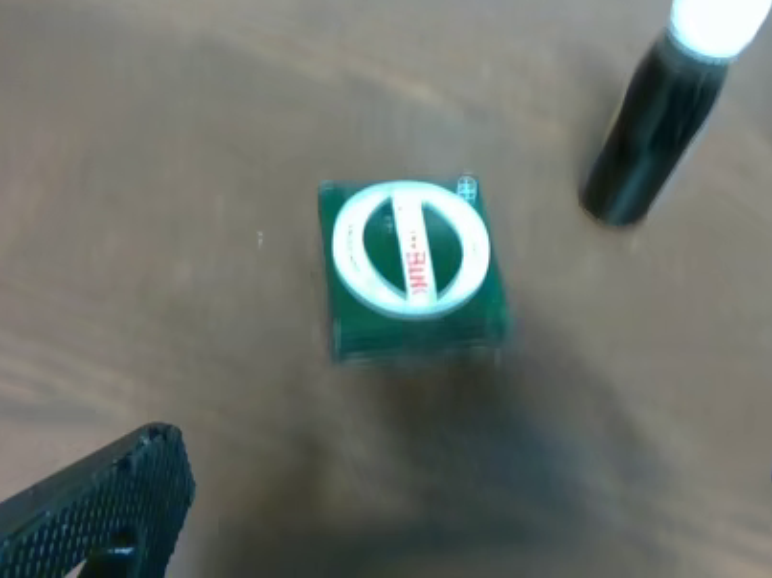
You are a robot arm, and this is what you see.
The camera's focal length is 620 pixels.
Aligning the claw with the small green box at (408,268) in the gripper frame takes 2.0 centimetres left and 3.4 centimetres down.
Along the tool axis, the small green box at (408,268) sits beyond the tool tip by 11.8 centimetres.
